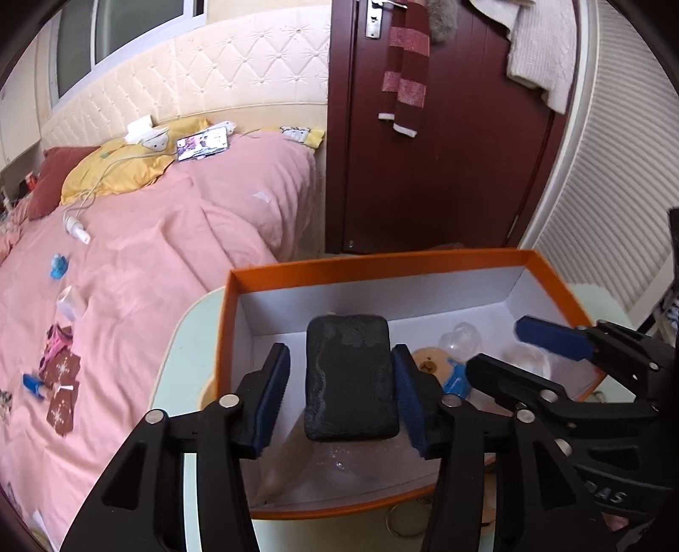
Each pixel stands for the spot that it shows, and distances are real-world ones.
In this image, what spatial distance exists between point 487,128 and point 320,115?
1.721ft

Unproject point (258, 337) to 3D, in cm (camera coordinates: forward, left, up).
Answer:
(17.6, 5.6, -3.7)

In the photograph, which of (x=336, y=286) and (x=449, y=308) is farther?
(x=449, y=308)

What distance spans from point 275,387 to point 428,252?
12.4 cm

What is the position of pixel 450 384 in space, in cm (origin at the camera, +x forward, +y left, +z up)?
(13.0, -6.4, -5.7)

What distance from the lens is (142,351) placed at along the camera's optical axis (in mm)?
219

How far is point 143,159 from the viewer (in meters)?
0.472

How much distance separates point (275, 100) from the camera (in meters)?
0.637

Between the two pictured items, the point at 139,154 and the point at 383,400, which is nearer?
the point at 383,400

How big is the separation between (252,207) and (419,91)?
20.44 inches

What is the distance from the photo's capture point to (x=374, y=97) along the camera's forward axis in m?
0.610

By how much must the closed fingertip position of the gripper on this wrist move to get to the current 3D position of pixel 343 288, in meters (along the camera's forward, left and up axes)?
(0.033, -0.004, 0.032)

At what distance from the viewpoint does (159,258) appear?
30.6cm

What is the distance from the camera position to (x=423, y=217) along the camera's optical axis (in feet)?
2.903

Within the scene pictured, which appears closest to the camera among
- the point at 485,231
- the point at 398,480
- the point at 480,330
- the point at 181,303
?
the point at 398,480

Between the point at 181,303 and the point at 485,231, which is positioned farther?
the point at 485,231

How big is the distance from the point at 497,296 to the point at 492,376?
0.452 feet

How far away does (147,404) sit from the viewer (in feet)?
0.609

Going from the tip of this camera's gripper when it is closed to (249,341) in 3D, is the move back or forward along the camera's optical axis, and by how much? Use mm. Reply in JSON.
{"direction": "forward", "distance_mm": 31}

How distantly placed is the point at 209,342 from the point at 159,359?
3.94 inches

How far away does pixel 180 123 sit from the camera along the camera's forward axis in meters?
0.584

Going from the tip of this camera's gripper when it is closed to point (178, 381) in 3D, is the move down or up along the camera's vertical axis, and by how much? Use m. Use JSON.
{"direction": "down", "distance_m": 0.036}

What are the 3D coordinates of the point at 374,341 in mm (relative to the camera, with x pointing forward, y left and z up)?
(108, -15, -24)

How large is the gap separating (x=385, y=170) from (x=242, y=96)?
20.77 inches

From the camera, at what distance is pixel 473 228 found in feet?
2.902

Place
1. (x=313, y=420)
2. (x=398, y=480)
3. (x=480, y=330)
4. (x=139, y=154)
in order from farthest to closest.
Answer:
(x=139, y=154) > (x=480, y=330) > (x=398, y=480) > (x=313, y=420)

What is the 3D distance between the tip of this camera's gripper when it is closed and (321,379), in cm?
3.4
